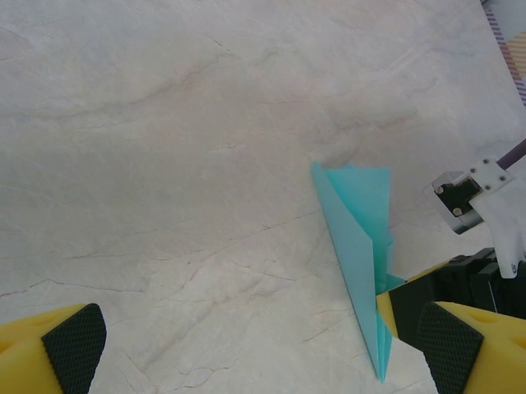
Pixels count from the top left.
Question: What is the current distance between the fingertips and the paper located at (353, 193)? Report lengths in m. Round it. Reply in plain English.
Answer: The paper lies roughly 0.24 metres from the fingertips.

